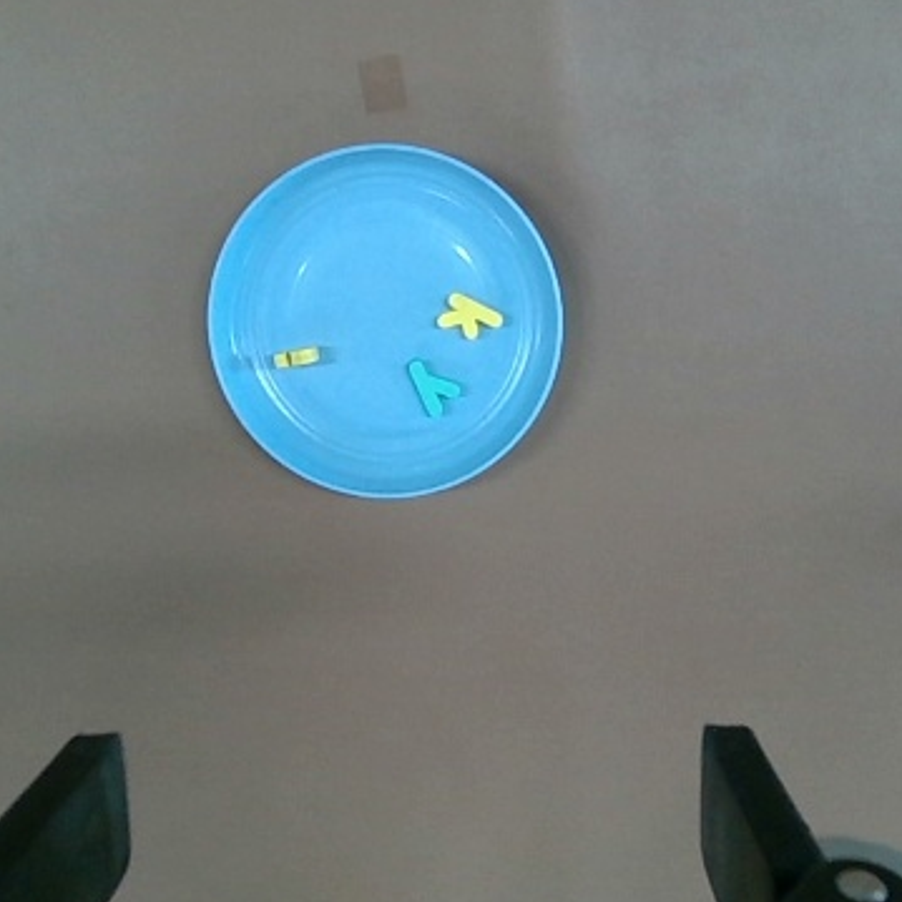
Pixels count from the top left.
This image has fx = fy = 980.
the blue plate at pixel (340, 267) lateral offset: Left by 7 cm
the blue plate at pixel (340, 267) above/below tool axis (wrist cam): Up by 9 cm
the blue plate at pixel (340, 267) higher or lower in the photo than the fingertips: Higher
